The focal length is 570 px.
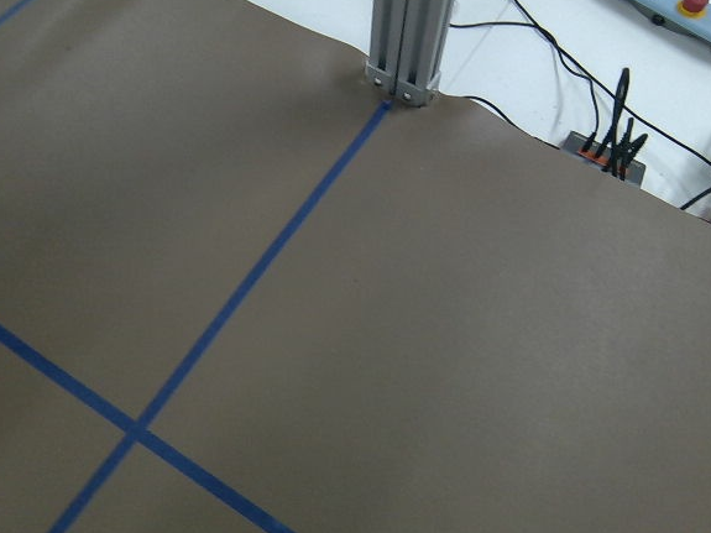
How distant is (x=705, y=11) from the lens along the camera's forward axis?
71.1 centimetres

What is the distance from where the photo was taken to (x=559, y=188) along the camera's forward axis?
0.509 metres

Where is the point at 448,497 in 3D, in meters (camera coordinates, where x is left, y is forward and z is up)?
(-0.065, 0.404, -0.163)

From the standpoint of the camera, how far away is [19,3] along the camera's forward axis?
0.593 metres

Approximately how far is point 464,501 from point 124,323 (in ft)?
0.950

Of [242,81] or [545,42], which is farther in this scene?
[545,42]

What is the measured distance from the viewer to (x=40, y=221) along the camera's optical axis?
0.488 meters

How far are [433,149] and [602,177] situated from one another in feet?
0.511

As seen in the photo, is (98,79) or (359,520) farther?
(98,79)

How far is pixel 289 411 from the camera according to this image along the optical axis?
42.7 centimetres

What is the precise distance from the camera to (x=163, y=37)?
1.887 ft

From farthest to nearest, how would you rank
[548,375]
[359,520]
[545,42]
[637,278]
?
[545,42] → [637,278] → [548,375] → [359,520]

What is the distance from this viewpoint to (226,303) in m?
0.460

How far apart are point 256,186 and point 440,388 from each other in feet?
0.771

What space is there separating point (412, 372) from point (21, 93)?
451 mm

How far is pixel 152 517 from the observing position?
0.396 m

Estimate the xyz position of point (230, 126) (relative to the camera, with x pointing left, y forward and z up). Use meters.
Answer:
(0.116, 0.531, 0.130)

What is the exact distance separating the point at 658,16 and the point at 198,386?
0.729 metres

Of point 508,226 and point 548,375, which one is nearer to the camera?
point 548,375

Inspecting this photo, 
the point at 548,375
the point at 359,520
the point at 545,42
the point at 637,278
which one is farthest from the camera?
the point at 545,42

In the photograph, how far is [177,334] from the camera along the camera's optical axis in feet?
1.474

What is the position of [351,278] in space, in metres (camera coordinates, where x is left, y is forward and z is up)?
(0.003, 0.471, -0.010)

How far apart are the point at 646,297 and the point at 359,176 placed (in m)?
0.263
